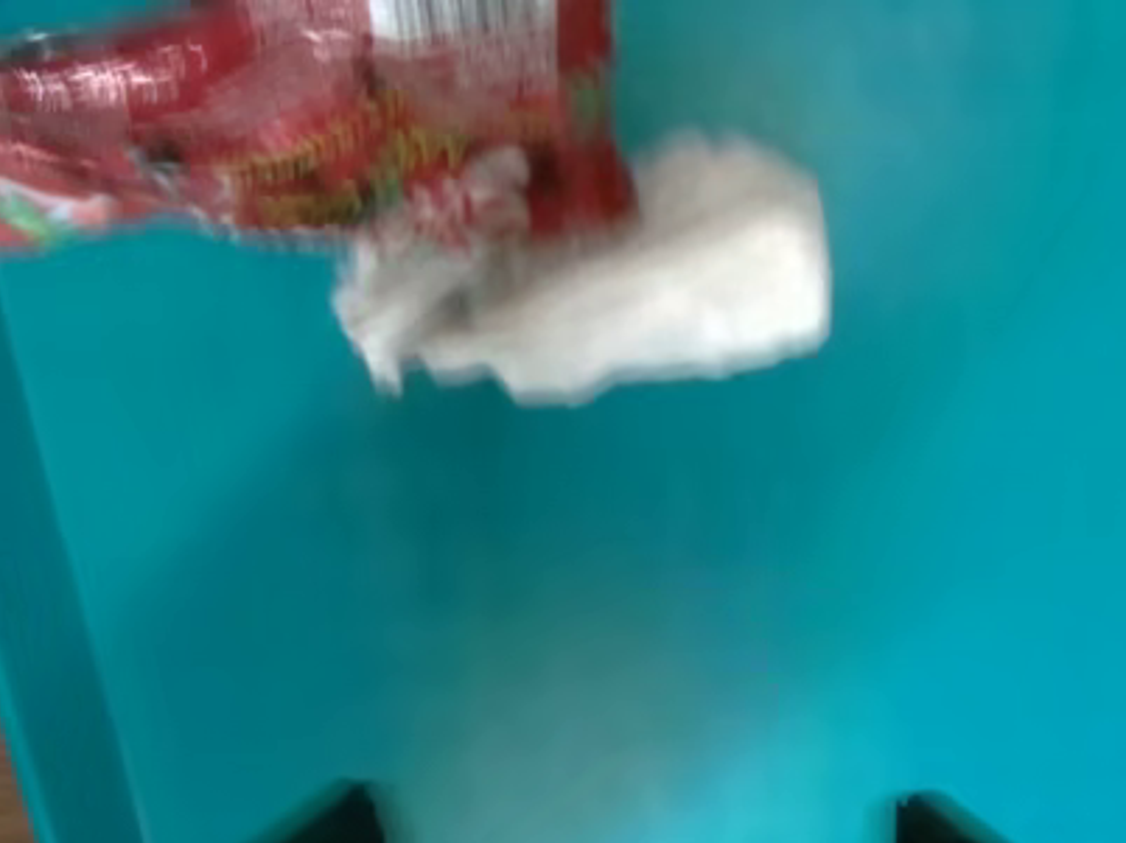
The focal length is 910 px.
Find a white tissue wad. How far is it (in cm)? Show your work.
Location: (679, 298)
Edges: (355, 343), (822, 226)
Size in the image = √((822 - 355)² + (343 - 226)²) = 481 px
Physical size ≈ 7.8 cm
Depth = focal length · physical size / size in the image = 910 · 7.8 / 481 = 14.8 cm
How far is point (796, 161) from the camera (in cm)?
17.2
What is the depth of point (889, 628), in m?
0.202
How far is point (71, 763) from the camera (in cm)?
19.8
